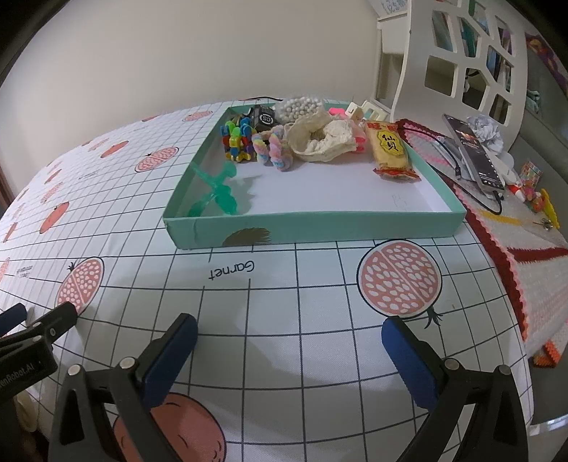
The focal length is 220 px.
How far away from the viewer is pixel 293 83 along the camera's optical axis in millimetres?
533

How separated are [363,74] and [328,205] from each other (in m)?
0.574

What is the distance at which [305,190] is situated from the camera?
19.5cm

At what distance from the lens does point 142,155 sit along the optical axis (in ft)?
0.961

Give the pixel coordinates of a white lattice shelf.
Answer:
(461,69)

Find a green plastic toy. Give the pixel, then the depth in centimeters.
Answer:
[215,194], 17.0 centimeters

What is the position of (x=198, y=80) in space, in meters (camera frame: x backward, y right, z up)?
(-0.504, -0.247, 0.444)

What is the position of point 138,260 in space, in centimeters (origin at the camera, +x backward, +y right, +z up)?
(-14.4, -11.3, -2.0)

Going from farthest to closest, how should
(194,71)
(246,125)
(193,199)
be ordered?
1. (194,71)
2. (246,125)
3. (193,199)

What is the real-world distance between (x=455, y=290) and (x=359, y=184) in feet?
0.431

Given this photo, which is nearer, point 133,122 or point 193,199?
point 193,199

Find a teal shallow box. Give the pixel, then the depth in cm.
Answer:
(356, 225), 14.1 cm

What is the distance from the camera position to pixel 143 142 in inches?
13.54

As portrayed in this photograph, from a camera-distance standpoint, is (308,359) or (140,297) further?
(140,297)

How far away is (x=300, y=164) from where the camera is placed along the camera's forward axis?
22.9 cm

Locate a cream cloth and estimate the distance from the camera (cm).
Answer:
[322, 138], 23.7 cm

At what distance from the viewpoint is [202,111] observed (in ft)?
1.497

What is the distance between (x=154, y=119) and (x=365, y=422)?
0.687 meters

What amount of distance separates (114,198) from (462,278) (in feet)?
1.185

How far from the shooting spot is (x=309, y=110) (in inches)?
9.25

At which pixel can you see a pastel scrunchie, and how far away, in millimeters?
(275, 150), 203 millimeters

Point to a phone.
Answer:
(473, 152)

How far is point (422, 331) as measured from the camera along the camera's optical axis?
10.4cm
